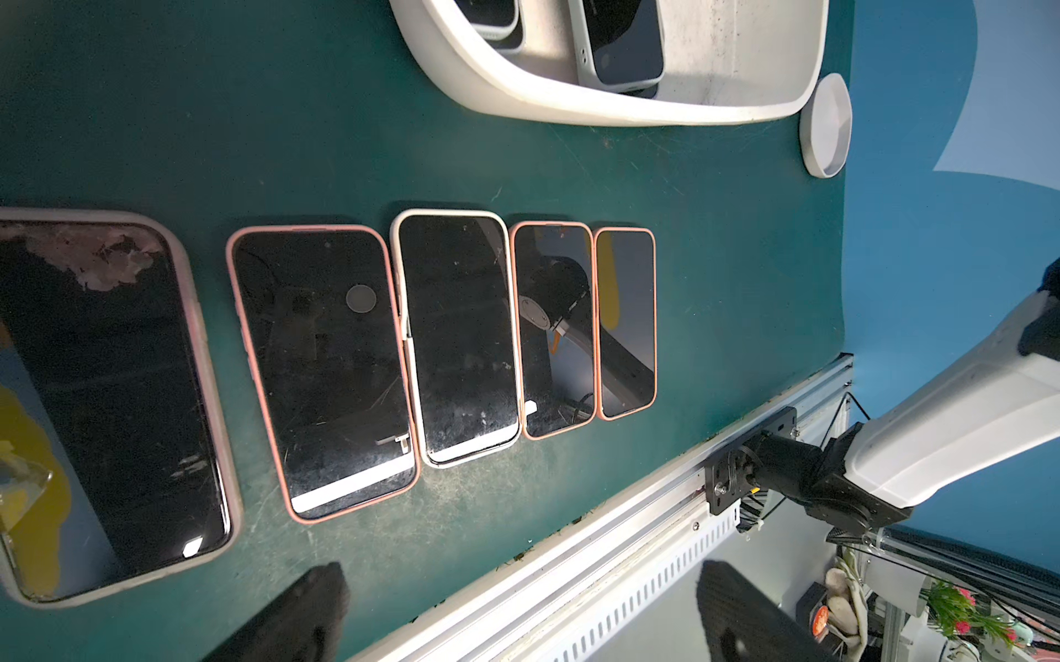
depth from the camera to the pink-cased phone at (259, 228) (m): 0.181
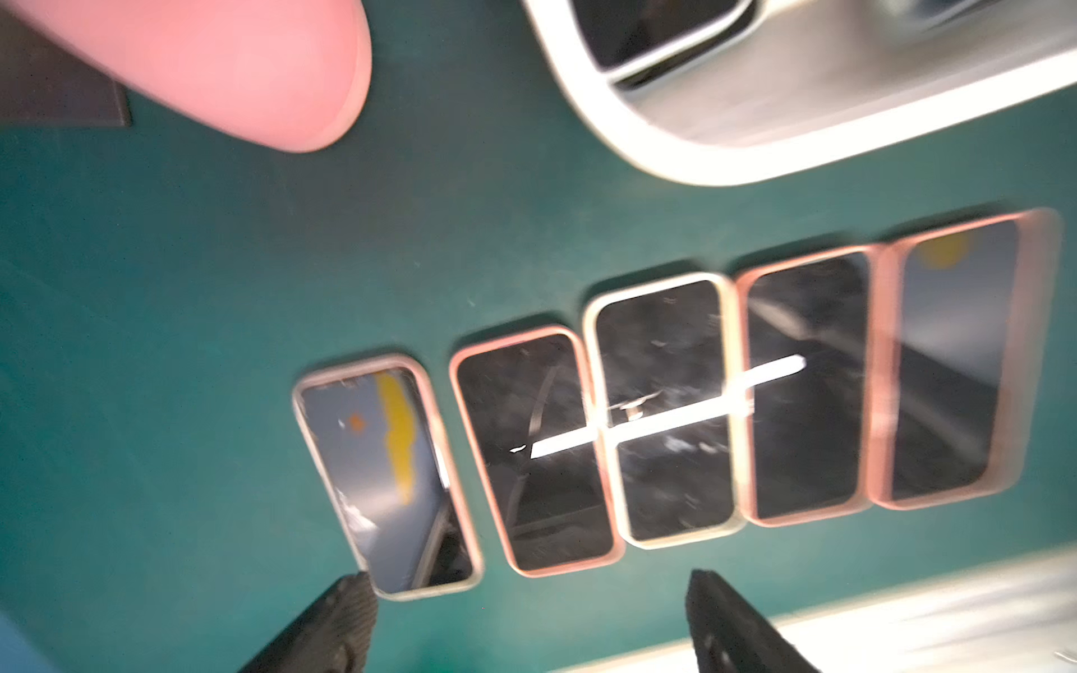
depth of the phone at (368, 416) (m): 0.228
